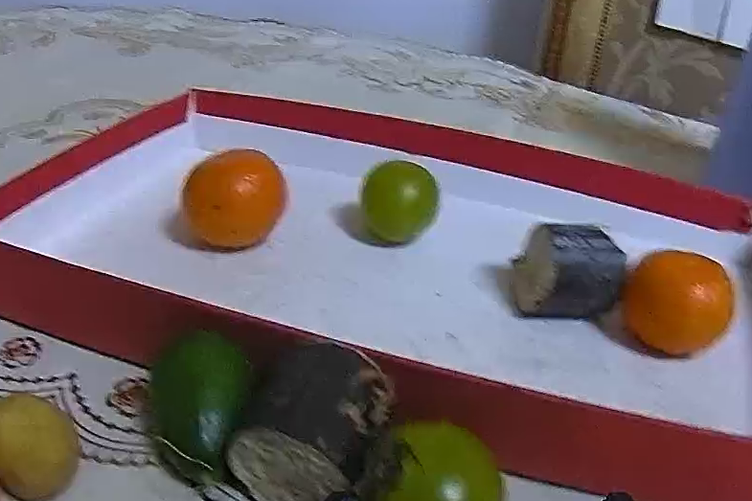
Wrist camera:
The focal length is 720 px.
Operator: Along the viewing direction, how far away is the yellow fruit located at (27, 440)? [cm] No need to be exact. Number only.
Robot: 15
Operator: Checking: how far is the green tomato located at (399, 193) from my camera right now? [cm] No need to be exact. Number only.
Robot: 29
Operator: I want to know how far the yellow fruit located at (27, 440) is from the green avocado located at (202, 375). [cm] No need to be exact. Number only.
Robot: 5
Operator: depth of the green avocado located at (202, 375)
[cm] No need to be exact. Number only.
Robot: 18
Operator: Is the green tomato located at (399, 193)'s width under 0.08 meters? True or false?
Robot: true
